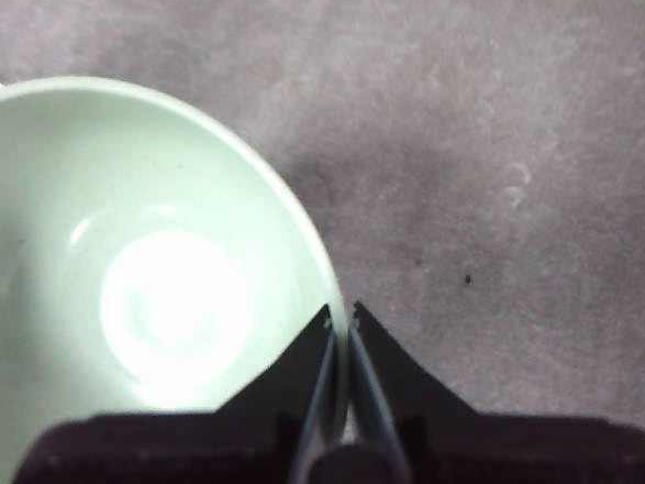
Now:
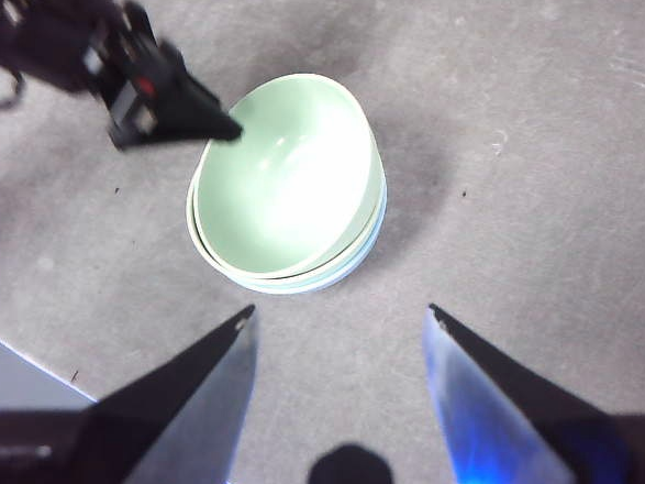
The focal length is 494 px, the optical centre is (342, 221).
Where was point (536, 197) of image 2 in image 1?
[590, 281]
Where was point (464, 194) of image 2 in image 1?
[467, 279]
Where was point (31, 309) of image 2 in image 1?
out of view
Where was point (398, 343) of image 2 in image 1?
out of view
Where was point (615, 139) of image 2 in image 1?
out of view
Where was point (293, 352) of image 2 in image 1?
out of view
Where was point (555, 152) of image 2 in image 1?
[613, 198]
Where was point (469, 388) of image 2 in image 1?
on the gripper
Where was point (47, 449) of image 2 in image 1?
on the gripper
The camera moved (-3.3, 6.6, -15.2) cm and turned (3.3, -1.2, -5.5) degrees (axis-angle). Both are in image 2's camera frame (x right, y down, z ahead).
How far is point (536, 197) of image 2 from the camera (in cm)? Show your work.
Match in image 1: (590, 281)
Lens distortion: small
Corrected for the turn = (590, 281) rotated by (-3.3, 1.2, 5.5) degrees = (597, 335)
Parallax in y = 335 − 197 = 138 px
Pixels from centre = 335 − 221 = 114 px
Depth = (focal length × move down − pixels from centre × move ahead) ÷ parallax = (494 × 6.6 − 114 × (-15.2)) ÷ 138 = (3260.4 − (-1732.8)) ÷ 138 = 4993.2 ÷ 138 = 36.2 cm
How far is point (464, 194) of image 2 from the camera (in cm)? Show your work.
Match in image 1: (467, 279)
Lens distortion: small
Corrected for the turn = (467, 279) rotated by (-3.3, 1.2, 5.5) degrees = (472, 321)
Parallax in y = 321 − 194 = 127 px
Pixels from centre = 321 − 221 = 100 px
Depth = (focal length × move down − pixels from centre × move ahead) ÷ parallax = (494 × 6.6 − 100 × (-15.2)) ÷ 127 = (3260.4 − (-1520)) ÷ 127 = 4780.4 ÷ 127 = 37.6 cm
